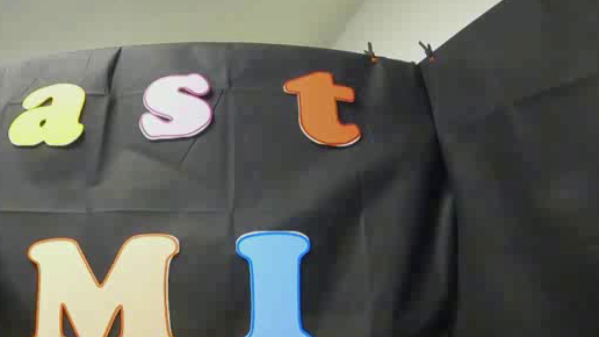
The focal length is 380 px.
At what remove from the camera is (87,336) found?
0.60 m

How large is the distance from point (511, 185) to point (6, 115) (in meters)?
1.33

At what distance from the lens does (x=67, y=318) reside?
1.994ft

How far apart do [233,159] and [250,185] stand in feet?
0.28

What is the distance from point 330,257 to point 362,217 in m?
0.14

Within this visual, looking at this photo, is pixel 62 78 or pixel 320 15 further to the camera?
pixel 320 15

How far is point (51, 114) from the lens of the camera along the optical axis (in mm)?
869

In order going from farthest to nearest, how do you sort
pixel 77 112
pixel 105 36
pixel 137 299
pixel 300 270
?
pixel 105 36 → pixel 77 112 → pixel 300 270 → pixel 137 299

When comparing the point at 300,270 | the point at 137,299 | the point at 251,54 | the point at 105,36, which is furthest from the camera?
the point at 105,36

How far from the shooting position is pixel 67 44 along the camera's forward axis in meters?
2.21

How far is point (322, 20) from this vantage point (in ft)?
7.99

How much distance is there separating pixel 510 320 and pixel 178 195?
2.659 feet

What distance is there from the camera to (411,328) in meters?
0.75

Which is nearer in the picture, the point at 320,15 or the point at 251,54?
the point at 251,54

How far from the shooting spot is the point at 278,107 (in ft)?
3.26

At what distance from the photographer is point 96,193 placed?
0.78 metres

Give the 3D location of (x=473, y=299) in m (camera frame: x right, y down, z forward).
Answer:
(0.429, 0.302, 0.759)

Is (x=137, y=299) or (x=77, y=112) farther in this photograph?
(x=77, y=112)

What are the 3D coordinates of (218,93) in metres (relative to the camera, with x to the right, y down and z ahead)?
(-0.206, -0.241, 0.993)

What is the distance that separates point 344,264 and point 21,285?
743 millimetres

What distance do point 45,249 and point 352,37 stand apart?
7.424 feet

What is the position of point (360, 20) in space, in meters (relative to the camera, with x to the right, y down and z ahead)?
(0.439, -1.094, 2.171)

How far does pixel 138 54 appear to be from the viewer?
3.405 ft
